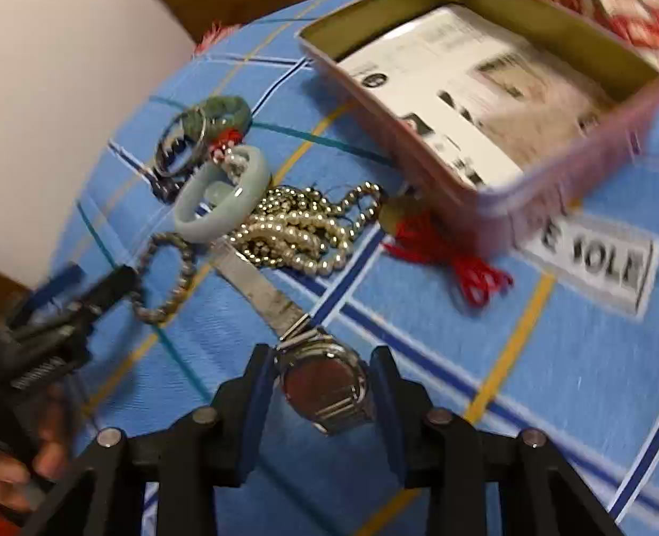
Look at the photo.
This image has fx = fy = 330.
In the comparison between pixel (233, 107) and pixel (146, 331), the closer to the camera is pixel (146, 331).
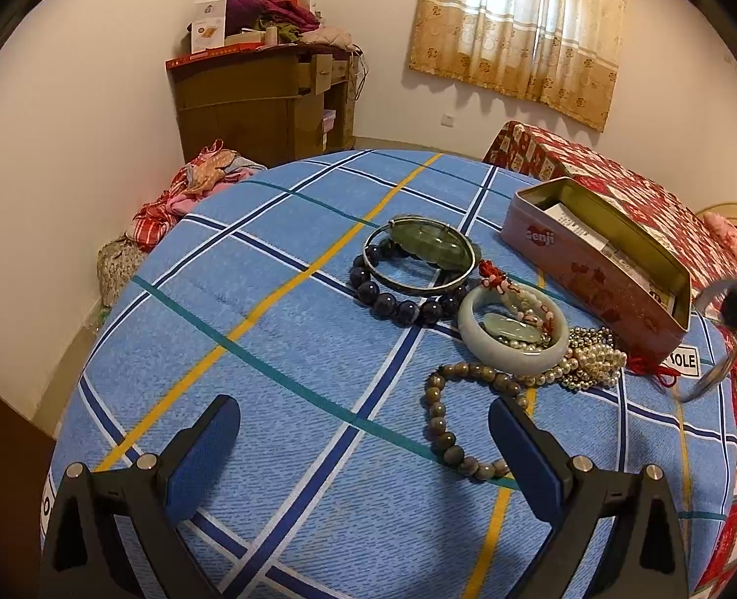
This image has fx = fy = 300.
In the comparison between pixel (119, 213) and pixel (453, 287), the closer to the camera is pixel (453, 287).
